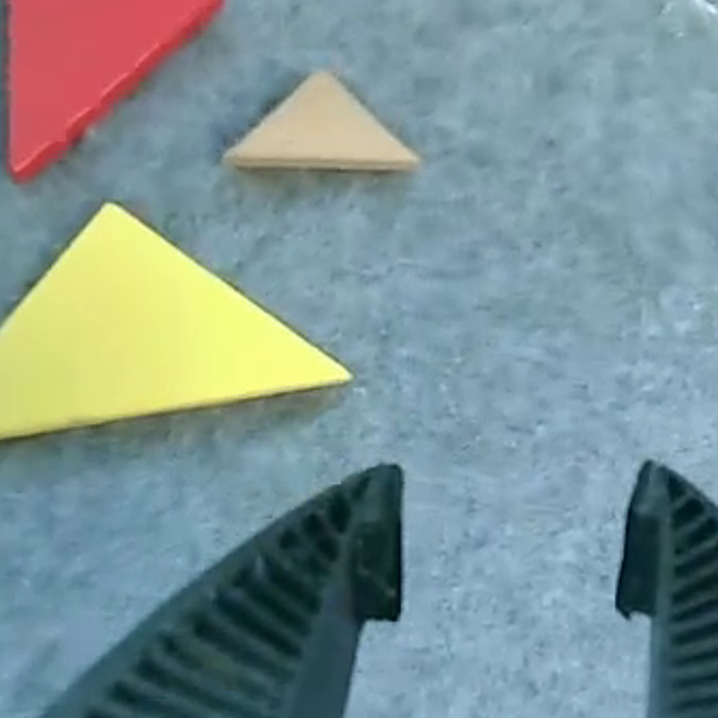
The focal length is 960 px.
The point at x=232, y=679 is 0.143 m above the table.
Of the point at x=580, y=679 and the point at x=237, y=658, the point at x=580, y=679 is lower.
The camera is 0.240 m above the table.
